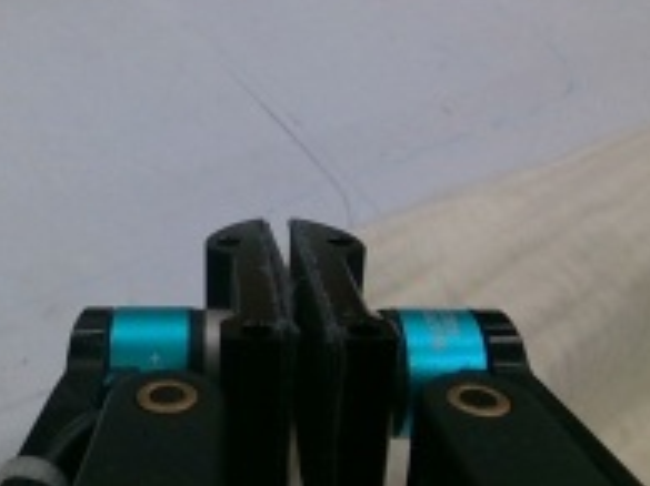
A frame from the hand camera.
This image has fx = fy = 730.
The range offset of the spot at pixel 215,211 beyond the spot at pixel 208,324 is twelve centimetres.
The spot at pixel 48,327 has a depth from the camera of sixteen centimetres.
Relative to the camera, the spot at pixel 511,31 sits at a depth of thirty-one centimetres.
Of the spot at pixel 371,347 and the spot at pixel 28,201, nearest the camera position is the spot at pixel 371,347.
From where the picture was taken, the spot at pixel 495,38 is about thirty-one centimetres away.
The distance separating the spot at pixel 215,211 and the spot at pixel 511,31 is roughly seventeen centimetres.
